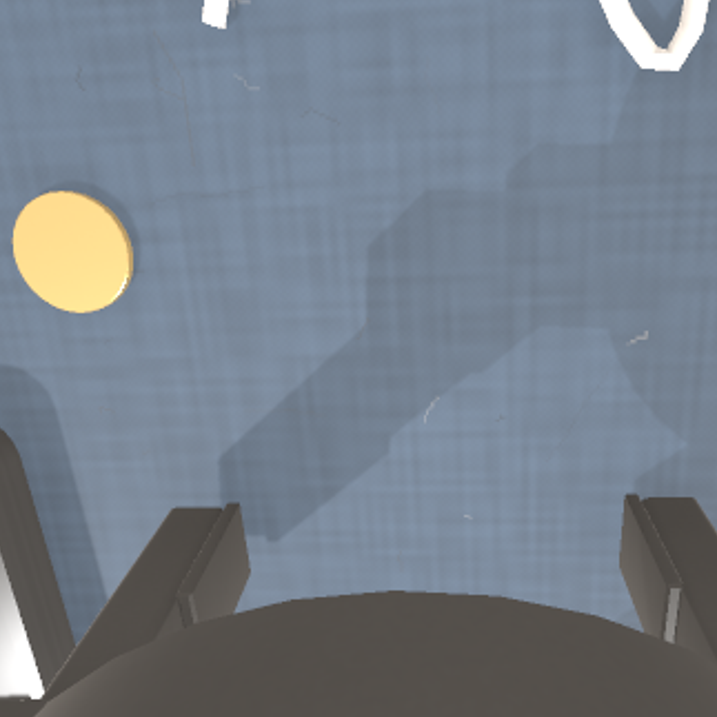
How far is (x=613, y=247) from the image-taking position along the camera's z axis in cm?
11.2

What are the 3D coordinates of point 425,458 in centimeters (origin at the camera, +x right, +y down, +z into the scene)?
(1.3, 1.9, 12.7)

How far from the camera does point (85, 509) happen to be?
5.60 inches

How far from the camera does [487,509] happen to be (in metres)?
0.127

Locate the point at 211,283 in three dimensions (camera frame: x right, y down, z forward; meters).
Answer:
(-0.025, -0.012, 0.126)

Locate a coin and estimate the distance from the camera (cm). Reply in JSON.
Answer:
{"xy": [72, 251], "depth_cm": 12.7}

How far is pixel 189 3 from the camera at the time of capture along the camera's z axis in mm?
115

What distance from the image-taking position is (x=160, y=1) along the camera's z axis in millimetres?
116

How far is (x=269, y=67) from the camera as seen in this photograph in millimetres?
115

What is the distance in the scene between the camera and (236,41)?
115 millimetres

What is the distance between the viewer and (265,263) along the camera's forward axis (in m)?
0.123
